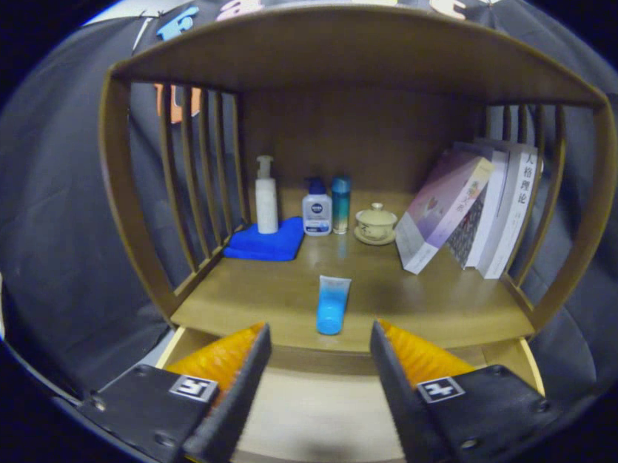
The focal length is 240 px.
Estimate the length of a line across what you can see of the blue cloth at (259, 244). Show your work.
Physical size ≈ 15.9 cm
Endpoints: (224, 250), (302, 237)
Apparent size = sqrt((302 - 224)^2 + (250 - 237)^2) = 79 px
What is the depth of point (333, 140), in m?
0.45
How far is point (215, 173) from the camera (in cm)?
39.7
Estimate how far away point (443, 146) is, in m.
0.43
